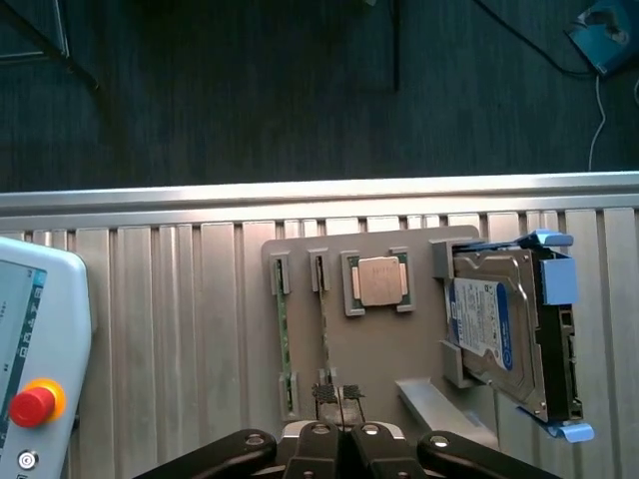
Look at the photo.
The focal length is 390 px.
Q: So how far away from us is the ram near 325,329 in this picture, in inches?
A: 14.2 inches
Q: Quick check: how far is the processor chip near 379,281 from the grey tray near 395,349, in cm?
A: 6.8 centimetres
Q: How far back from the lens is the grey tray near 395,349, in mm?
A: 369 millimetres
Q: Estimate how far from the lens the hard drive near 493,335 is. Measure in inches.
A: 10.9 inches
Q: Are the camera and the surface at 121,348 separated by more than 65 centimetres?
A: no
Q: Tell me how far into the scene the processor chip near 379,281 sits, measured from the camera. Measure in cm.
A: 35.8 centimetres
